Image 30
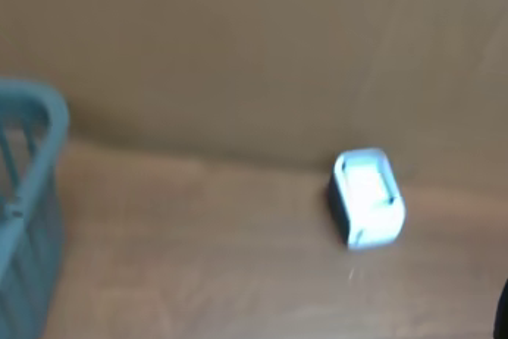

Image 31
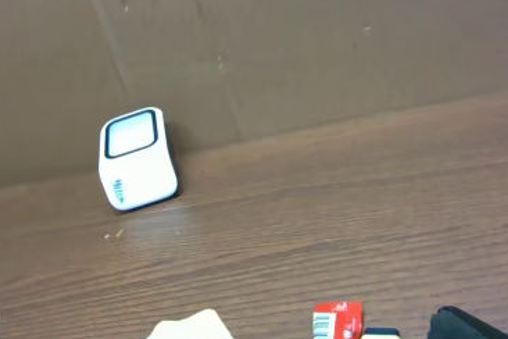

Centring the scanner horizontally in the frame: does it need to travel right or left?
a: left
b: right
b

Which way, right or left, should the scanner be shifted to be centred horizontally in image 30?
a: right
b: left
b

